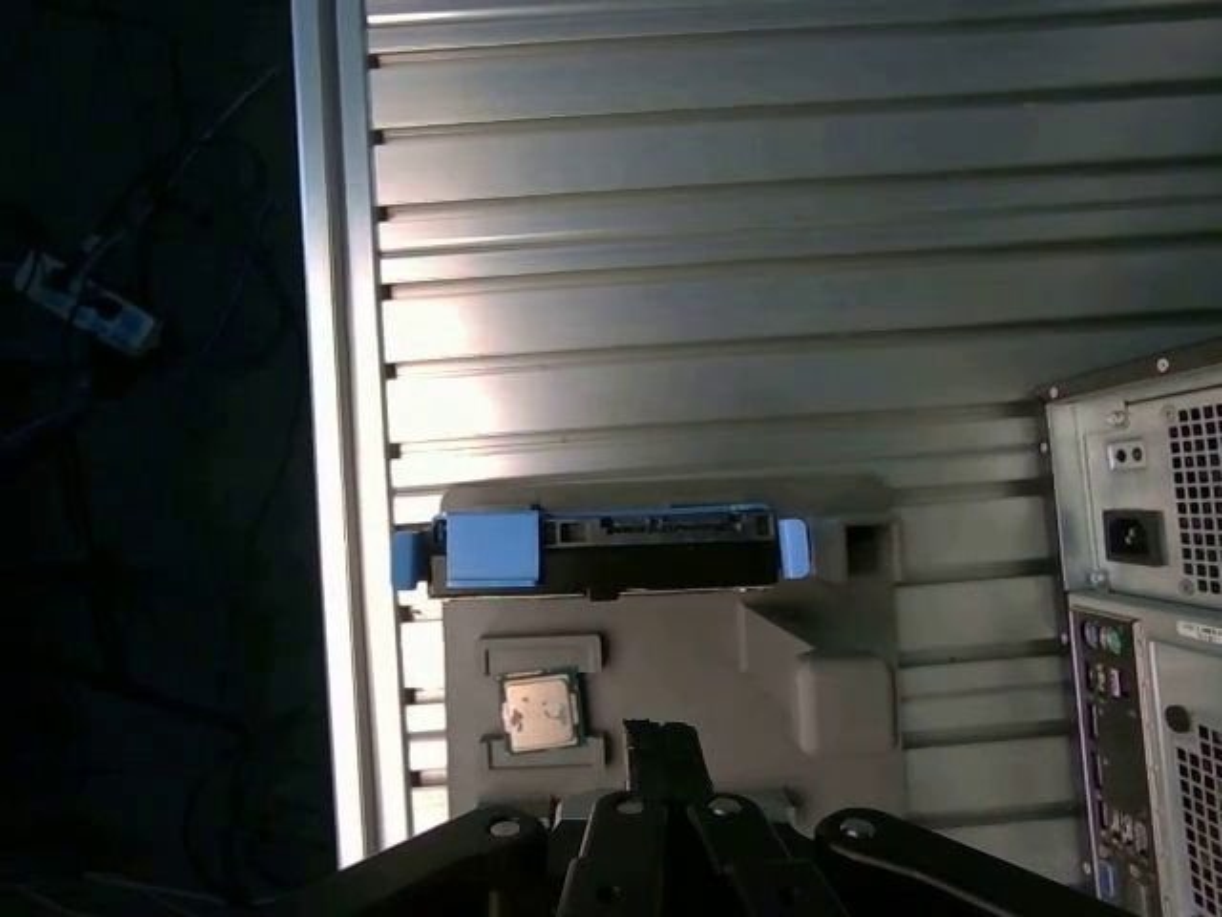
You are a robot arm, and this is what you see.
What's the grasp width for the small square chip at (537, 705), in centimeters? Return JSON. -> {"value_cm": 3.5}
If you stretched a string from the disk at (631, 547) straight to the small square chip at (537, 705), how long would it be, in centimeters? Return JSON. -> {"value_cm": 16.2}
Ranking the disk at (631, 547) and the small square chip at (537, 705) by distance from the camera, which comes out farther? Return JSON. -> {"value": "small square chip"}
